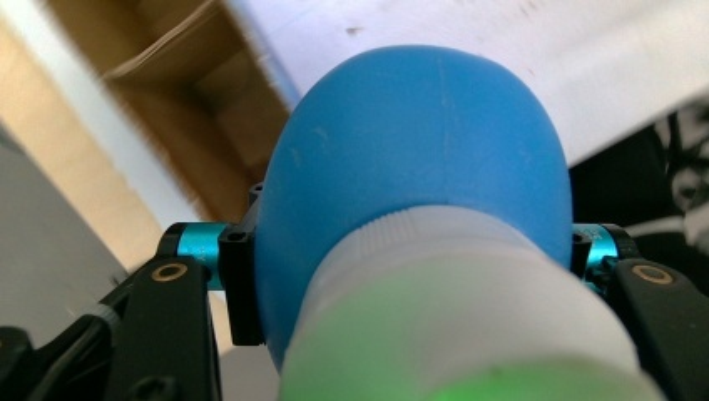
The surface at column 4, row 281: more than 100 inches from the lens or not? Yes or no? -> No.
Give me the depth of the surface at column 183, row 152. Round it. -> 11 inches.
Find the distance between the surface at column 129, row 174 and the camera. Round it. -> 16 inches.
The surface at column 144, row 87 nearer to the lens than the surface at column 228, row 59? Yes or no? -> Yes.
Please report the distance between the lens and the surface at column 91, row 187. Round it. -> 17 inches.
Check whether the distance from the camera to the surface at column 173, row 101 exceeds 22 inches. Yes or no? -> No.
